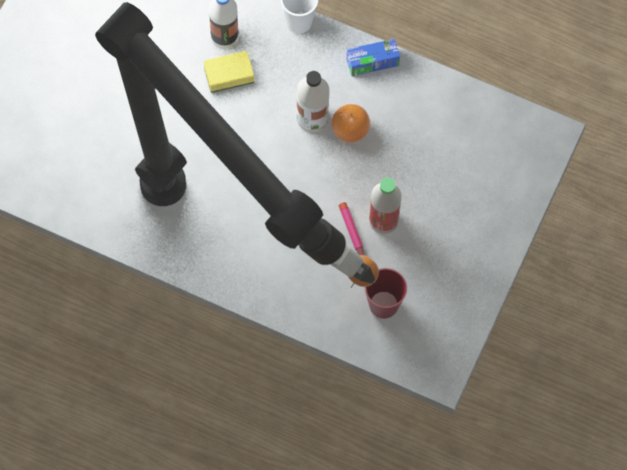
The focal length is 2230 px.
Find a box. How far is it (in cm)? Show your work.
Position in the image: (372, 57)
Endpoints: (347, 63), (398, 51)
Span in the image = √((398 - 347)² + (63 - 51)²) = 52 px
Real span ≈ 10.9 cm
Depth = focal length × real span / span in the image = 2230 × 10.9 / 52 = 467.4 cm
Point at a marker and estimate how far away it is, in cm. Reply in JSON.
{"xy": [351, 228], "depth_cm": 445.5}
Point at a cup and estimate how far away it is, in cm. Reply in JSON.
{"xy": [299, 14], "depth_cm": 454.3}
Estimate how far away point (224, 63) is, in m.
4.57
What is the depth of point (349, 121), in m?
4.49
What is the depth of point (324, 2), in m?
5.58
